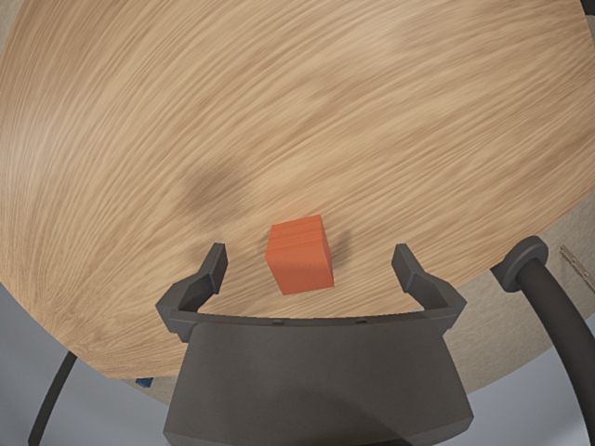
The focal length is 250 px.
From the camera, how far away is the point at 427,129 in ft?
0.58

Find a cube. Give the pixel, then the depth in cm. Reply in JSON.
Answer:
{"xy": [299, 255], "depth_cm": 19.0}

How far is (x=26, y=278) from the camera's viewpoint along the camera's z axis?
1.143 ft

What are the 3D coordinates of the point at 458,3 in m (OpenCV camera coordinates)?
(0.128, -0.175, 0.113)

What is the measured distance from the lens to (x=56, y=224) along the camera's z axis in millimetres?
247

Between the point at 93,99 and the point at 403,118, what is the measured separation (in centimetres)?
28.3

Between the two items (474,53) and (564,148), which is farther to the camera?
(564,148)

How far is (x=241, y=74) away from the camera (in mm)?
161

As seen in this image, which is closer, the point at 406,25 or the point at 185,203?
the point at 406,25

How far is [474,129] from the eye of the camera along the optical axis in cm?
17.0

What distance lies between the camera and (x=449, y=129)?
6.83 inches

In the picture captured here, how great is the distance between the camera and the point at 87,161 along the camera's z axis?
197 mm

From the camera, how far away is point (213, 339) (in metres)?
0.08

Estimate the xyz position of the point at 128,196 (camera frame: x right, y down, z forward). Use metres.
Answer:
(-0.177, -0.028, 0.219)

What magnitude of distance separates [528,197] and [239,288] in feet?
1.18

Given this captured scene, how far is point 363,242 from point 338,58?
6.54 inches

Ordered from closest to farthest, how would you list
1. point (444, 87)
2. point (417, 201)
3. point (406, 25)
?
point (406, 25), point (444, 87), point (417, 201)

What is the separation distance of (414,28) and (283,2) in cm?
9.9
